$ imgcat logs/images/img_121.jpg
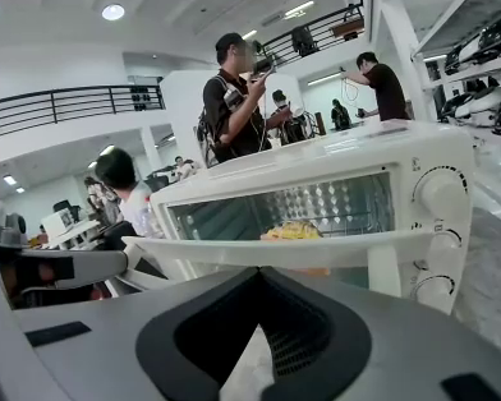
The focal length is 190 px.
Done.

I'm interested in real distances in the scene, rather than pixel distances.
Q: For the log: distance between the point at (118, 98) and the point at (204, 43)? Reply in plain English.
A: Looks like 3.59m.
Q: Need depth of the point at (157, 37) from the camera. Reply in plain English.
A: Estimated at 3.93m.
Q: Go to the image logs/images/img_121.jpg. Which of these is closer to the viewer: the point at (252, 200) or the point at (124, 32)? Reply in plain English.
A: The point at (252, 200) sits closer.
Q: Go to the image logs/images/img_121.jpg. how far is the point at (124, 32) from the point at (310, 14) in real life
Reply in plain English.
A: 5.04m or so.
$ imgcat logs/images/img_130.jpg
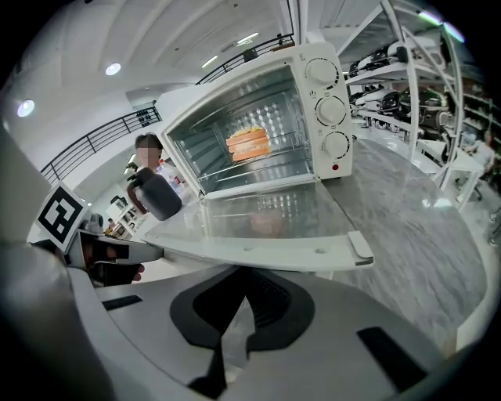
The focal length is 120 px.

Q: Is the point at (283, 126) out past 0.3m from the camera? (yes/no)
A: yes
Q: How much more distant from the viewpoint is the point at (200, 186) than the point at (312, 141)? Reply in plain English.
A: Approximately 0.16m.
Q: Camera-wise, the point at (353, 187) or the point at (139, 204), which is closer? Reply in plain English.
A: Closer: the point at (353, 187)
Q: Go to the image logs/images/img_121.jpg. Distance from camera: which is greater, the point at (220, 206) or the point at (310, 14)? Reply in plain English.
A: the point at (310, 14)
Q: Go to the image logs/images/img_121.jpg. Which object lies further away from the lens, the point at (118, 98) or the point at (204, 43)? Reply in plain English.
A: The point at (204, 43), by depth.
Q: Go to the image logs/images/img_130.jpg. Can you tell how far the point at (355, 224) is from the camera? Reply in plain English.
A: I'd say 0.14m.
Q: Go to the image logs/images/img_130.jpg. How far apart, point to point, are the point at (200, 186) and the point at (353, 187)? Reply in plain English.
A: Roughly 0.40m in a straight line.
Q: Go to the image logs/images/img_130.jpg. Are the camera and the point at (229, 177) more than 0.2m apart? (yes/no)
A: yes
